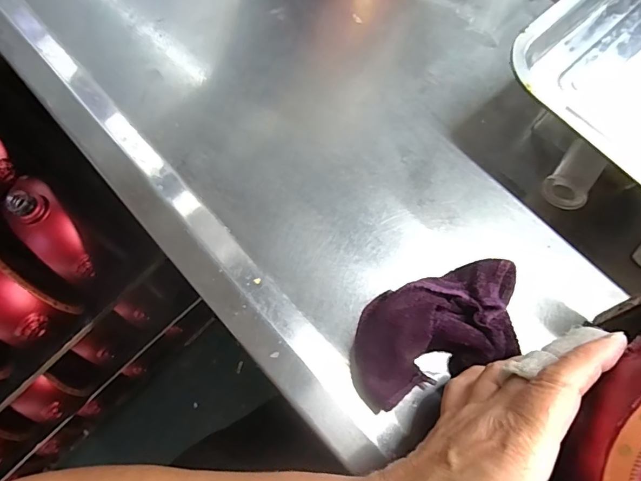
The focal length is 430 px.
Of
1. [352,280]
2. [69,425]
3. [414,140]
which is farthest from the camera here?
[69,425]

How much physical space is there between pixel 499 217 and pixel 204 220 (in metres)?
0.223

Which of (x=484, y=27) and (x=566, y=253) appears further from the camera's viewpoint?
(x=484, y=27)

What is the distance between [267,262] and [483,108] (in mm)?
225

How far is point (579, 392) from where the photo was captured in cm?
19.0

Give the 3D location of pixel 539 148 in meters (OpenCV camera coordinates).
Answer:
(0.181, -0.076, 0.355)

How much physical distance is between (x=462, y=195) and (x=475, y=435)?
0.191 metres

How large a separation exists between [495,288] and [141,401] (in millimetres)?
828

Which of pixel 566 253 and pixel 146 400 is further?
pixel 146 400

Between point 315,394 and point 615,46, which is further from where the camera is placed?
point 615,46

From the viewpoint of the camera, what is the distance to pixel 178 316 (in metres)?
0.695

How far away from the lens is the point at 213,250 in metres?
0.307

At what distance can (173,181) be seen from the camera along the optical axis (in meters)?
0.323

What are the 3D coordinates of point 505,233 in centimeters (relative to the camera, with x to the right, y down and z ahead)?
(14.0, -0.5, 32.4)

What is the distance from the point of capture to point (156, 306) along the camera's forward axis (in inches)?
24.05

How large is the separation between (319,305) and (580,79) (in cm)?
24.9

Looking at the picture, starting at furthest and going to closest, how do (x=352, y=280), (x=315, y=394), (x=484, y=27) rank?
1. (x=484, y=27)
2. (x=352, y=280)
3. (x=315, y=394)

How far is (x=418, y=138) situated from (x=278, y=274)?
0.160 m

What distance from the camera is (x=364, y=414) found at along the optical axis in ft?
0.900

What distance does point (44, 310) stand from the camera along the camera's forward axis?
418mm

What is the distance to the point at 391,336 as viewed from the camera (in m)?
0.267

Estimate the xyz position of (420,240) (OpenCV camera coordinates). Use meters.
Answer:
(0.074, 0.000, 0.320)

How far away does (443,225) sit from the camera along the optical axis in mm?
325
